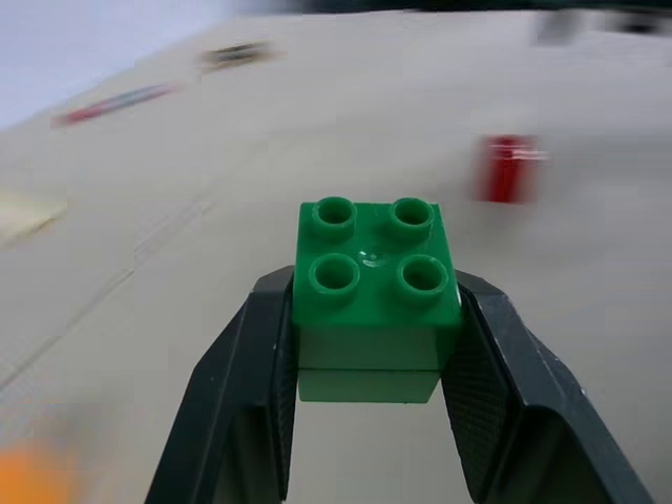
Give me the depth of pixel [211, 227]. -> 33.2 cm
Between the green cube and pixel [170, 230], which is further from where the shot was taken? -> pixel [170, 230]
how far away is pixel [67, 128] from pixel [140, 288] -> 35.8 cm
